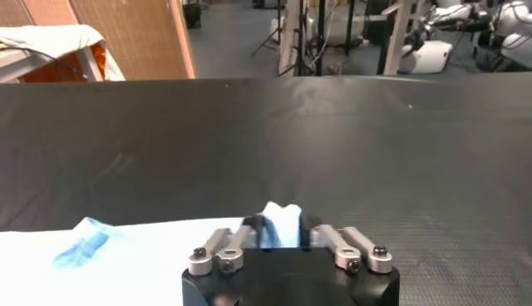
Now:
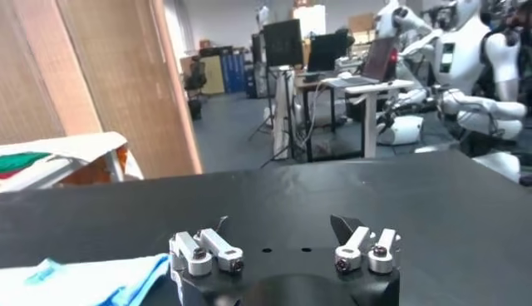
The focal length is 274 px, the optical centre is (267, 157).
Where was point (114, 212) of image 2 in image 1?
[62, 120]
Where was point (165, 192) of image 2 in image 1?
[133, 99]
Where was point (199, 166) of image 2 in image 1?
[193, 78]
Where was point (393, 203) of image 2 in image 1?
[455, 138]
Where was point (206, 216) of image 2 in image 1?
[184, 135]
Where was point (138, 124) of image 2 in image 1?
[123, 22]
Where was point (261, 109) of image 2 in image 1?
[268, 21]
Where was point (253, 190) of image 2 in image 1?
[252, 105]
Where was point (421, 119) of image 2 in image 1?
[449, 46]
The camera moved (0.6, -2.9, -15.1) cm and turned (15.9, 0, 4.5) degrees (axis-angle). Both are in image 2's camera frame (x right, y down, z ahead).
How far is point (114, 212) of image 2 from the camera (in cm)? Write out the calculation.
Match in image 1: (62, 120)
Lens distortion: small
With the camera's turn undone = (62, 120) rotated by (-15.9, 0, -4.5) degrees = (61, 213)
Parallax in x = 61 - 114 = -53 px
Pixels from centre = 61 - 267 = -206 px
Depth = (focal length * move right - pixels from centre * move ahead) / parallax = (274 * 0.6 - (-206) * (-15.1)) / (-53) = (164.4 - 3110.6) / (-53) = -2946.2 / (-53) = 55.6 cm
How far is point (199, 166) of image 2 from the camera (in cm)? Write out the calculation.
Match in image 1: (193, 78)
Lens distortion: small
With the camera's turn undone = (193, 78) rotated by (-15.9, 0, -4.5) degrees = (193, 162)
Parallax in x = 193 - 199 = -6 px, too small to triangulate
Estimated depth ~ 180.7 cm
